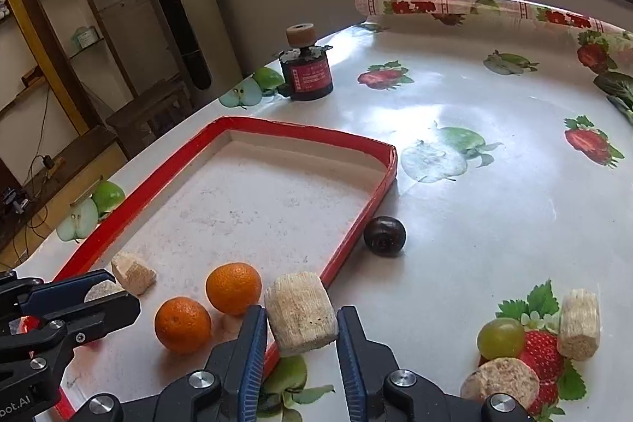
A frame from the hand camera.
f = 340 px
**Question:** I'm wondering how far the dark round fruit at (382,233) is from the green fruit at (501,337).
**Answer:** 9.9cm

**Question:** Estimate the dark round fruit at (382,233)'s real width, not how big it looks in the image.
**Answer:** 2.8cm

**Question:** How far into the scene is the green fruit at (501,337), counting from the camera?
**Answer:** 14.8cm

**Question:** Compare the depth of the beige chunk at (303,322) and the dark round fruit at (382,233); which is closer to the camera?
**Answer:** The beige chunk

